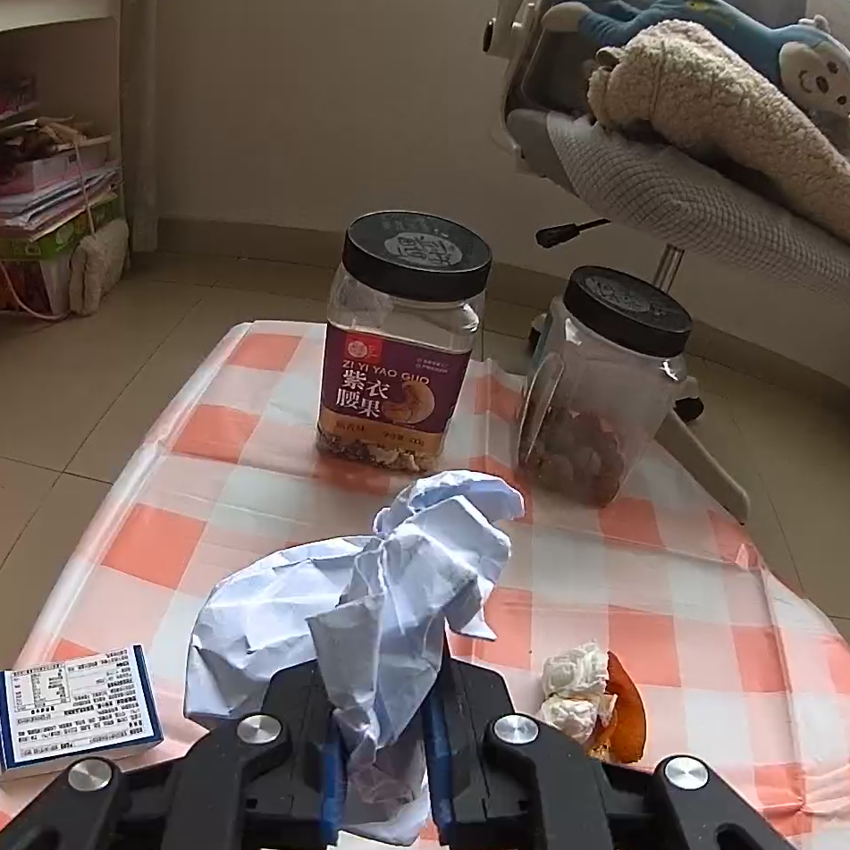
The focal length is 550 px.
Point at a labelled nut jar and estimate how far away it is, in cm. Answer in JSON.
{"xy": [406, 295], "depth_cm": 30.2}
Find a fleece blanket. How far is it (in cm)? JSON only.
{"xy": [684, 85], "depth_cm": 30.4}
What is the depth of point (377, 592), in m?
0.094
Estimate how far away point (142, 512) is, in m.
0.352
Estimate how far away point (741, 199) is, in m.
0.347
